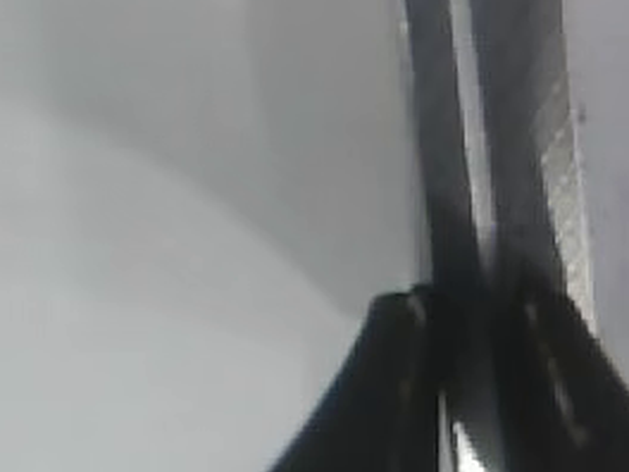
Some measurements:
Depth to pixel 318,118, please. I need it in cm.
12.1 centimetres
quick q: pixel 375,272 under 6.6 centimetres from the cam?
no
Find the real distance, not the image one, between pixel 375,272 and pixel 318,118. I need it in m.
0.018 metres
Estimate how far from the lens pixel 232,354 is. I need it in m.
0.131 metres
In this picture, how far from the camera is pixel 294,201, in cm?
12.4 centimetres
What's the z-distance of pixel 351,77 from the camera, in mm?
120 millimetres
